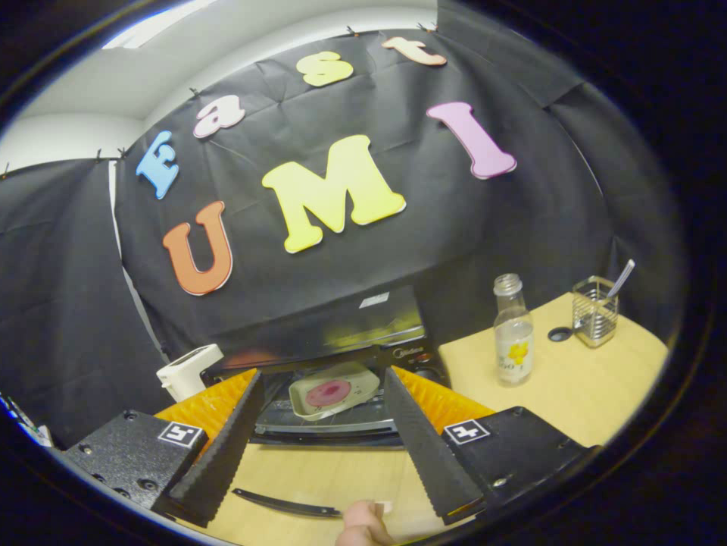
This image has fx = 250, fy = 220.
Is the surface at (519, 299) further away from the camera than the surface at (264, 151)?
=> no
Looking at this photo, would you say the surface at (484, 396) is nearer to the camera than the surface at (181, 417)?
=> no
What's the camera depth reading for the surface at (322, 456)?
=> approx. 261 mm
